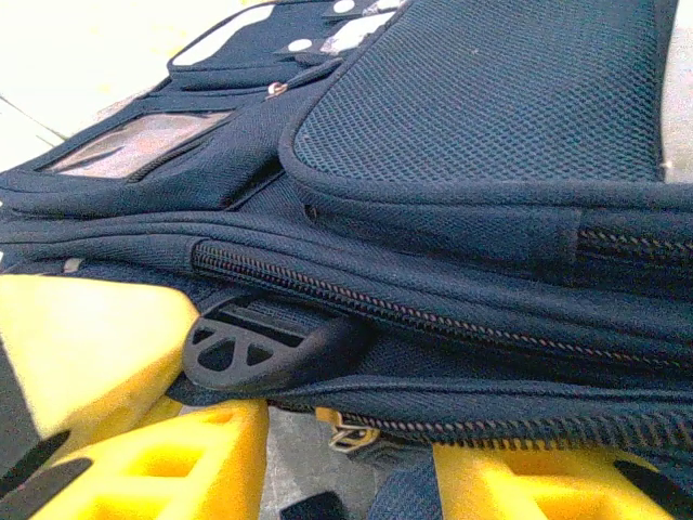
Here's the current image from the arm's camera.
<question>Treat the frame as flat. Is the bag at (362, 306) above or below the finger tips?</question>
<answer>In the frame, the bag at (362, 306) is above the finger tips.</answer>
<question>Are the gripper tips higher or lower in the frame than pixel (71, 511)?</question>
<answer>The gripper tips are higher in the frame.</answer>
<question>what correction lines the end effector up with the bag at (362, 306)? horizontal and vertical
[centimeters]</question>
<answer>0.2 cm to the right and 2.5 cm up, roughly.</answer>
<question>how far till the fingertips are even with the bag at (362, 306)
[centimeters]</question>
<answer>Roughly 0.6 cm.</answer>
